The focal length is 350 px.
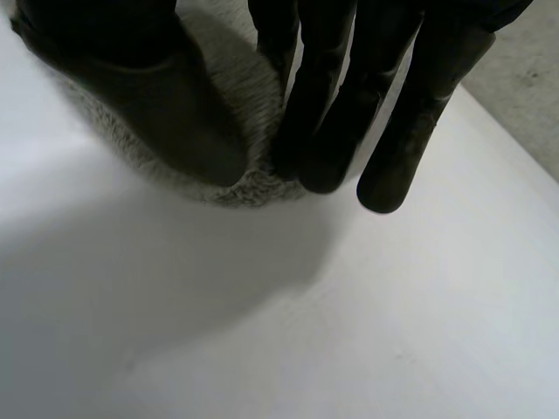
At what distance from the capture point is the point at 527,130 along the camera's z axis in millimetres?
543

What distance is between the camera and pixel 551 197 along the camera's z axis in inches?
18.96

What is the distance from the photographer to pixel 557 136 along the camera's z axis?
0.521m

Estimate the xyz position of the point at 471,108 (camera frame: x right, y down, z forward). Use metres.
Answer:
(0.302, -0.152, 0.529)

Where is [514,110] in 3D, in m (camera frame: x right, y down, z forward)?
(0.382, -0.154, 0.546)

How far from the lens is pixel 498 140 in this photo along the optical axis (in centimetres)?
50.8

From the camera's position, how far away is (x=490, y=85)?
557 mm

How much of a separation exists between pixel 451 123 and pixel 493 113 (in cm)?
17.1

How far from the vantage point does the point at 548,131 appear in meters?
0.527

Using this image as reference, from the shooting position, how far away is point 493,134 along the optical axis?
1.674ft

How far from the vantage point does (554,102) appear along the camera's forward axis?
1.683 ft

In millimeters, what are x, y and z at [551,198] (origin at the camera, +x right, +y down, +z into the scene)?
(389, -11, 482)

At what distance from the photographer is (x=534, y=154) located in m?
0.545
